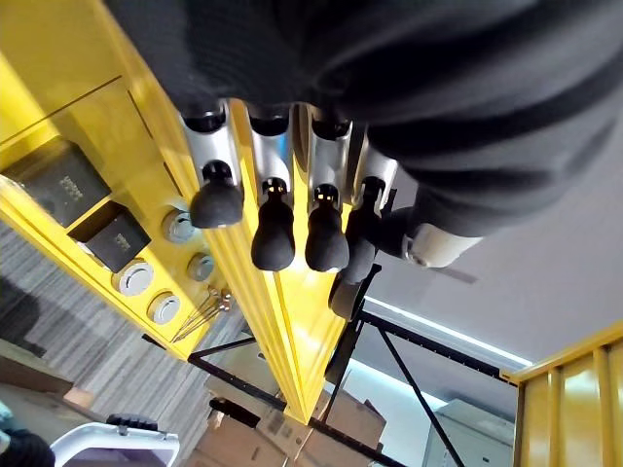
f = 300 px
[request] I'm trying to figure out if the spot at (x=270, y=268) or the spot at (x=137, y=393) is closer to the camera. Which?
[reply] the spot at (x=270, y=268)
[request] depth of the spot at (x=150, y=385)
No need to be exact. Spell it out.
[reply] one thousand two hundred twenty-nine millimetres
[request] Determine whether the spot at (x=221, y=86) is positioned at a distance of less than 54 millimetres from the camera. Yes or no?
[reply] no
[request] dist the spot at (x=137, y=393) to the spot at (x=150, y=385)? No need to be exact. Spell it out.
[reply] sixty-six millimetres
[request] Depth reading at the spot at (x=92, y=309)? No need to be exact. Spell it out.
[reply] eight hundred seventy millimetres
